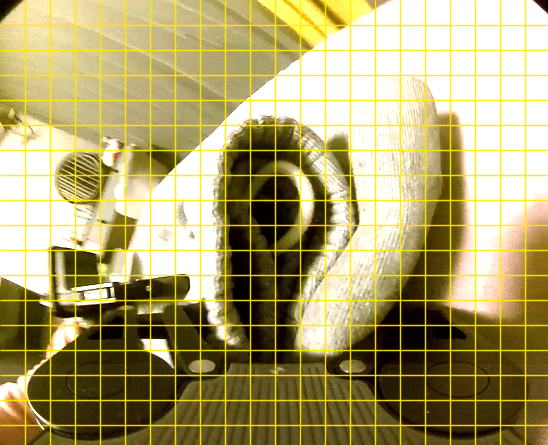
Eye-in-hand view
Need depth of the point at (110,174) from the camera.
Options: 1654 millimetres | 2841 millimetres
1654 millimetres
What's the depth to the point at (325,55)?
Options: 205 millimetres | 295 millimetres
295 millimetres
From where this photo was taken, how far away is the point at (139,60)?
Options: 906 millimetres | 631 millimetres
906 millimetres
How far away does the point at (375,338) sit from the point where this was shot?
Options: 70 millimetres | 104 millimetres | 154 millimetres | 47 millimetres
70 millimetres
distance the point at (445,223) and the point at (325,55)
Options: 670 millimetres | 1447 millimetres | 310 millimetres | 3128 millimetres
310 millimetres
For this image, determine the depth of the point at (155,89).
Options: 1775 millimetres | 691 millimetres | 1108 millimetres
1108 millimetres
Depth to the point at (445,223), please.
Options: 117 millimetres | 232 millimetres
117 millimetres
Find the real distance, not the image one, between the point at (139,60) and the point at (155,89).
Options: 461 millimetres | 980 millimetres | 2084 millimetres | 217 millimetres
217 millimetres
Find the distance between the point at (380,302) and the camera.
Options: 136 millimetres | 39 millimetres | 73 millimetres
73 millimetres
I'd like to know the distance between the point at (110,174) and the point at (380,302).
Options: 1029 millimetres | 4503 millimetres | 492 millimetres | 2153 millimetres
2153 millimetres
